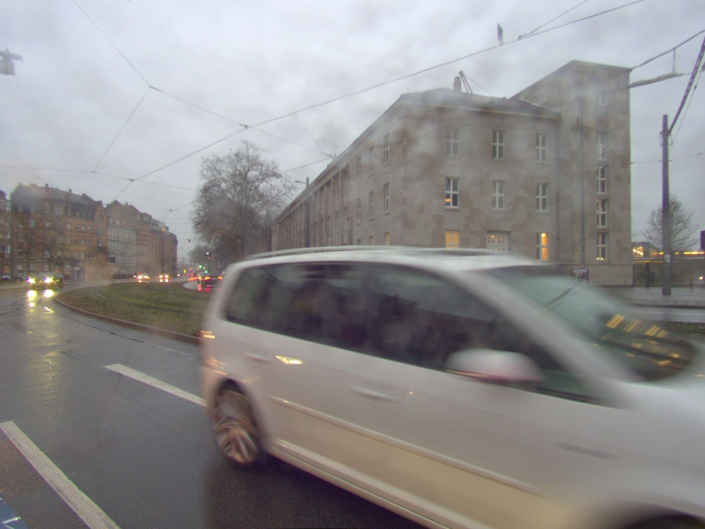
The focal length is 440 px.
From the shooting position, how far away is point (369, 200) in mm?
35915

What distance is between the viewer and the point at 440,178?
3028cm

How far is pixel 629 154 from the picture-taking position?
33145 mm

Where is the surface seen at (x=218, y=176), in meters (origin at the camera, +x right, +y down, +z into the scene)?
(-16.00, -10.21, 51.36)

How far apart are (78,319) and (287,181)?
44.9m

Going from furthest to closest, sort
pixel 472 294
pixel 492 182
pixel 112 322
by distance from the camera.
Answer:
pixel 492 182, pixel 112 322, pixel 472 294

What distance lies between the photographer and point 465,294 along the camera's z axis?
2.18 metres

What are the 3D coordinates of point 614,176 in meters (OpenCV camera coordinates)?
(18.59, -6.13, 32.62)

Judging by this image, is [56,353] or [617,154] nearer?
[56,353]

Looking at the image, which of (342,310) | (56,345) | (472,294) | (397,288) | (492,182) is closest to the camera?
(472,294)

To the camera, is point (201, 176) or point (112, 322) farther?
point (201, 176)

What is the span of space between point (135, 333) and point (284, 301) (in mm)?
8438

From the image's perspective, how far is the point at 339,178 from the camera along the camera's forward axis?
44.4 meters

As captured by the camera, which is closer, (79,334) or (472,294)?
(472,294)

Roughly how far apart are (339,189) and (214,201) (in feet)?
48.1

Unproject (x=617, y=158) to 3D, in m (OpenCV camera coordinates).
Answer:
(18.99, -7.44, 32.84)

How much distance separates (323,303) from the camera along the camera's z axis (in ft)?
10.6

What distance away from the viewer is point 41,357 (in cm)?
736

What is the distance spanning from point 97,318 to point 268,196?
153 feet

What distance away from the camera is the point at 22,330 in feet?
36.0

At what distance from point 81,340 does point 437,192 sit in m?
24.8

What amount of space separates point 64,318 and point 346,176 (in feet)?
105

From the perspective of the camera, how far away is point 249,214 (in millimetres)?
55097
